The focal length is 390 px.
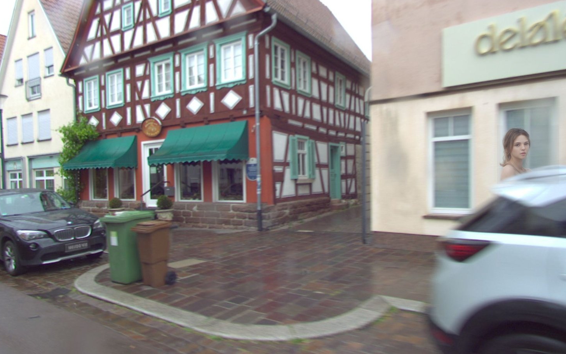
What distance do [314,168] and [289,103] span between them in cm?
247

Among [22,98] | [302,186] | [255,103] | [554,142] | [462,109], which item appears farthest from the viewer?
[22,98]

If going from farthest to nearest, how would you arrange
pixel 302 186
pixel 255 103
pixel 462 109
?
pixel 302 186 → pixel 255 103 → pixel 462 109

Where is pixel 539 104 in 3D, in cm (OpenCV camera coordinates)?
(408, -112, 660)

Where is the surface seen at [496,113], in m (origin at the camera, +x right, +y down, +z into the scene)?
(3.50, -1.01, 6.75)

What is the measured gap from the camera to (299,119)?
41.6ft

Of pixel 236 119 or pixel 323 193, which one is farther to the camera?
pixel 323 193

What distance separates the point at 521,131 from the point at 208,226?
820 cm

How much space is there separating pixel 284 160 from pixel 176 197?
3.86 m

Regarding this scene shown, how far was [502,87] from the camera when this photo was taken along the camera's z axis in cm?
668

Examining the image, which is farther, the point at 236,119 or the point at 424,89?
the point at 236,119

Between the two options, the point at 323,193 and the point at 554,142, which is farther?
the point at 323,193

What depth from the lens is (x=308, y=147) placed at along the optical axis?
13.3 m

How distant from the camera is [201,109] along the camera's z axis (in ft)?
39.2

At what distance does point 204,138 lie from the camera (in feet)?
37.6

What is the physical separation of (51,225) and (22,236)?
0.48m

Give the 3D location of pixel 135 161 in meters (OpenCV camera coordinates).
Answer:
(-5.30, -0.54, 13.51)

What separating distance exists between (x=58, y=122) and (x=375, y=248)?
1614 centimetres

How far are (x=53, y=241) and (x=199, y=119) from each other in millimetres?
6427

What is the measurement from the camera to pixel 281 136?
11646 mm

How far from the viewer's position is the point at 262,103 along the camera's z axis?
35.8ft

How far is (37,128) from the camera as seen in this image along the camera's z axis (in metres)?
18.4

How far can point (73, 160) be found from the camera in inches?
584
